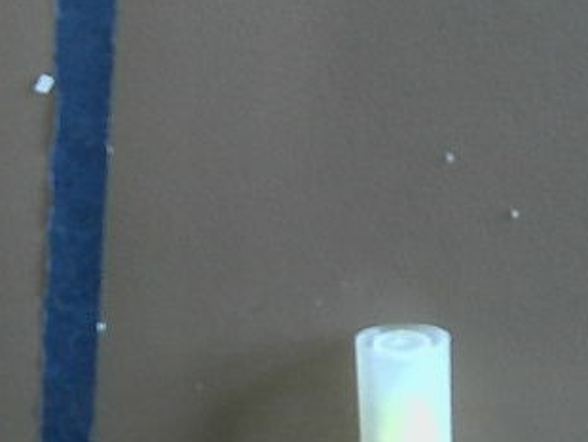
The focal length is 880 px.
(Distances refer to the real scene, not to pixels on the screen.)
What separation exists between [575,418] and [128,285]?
8.3 centimetres

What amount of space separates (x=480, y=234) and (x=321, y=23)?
44 mm

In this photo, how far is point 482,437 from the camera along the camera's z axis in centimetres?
15.6

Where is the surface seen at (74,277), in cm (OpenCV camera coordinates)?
(-3.9, 1.0, 15.7)

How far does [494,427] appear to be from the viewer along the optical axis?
155mm

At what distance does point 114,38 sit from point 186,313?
0.049 meters

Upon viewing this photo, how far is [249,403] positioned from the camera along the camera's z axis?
0.522ft

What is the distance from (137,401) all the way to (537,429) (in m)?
0.073

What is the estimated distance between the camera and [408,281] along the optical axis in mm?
151

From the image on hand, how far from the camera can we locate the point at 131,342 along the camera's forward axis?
0.159 m

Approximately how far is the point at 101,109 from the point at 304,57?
0.036m

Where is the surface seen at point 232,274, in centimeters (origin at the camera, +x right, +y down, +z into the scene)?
(-1.1, 0.9, 15.4)

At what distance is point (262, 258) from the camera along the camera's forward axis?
0.153 m

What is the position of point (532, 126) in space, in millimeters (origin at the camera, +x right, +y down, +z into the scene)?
(39, -16, 144)

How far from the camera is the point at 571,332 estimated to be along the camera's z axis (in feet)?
0.492

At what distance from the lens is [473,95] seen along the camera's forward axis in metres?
0.144

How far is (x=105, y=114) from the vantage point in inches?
5.94
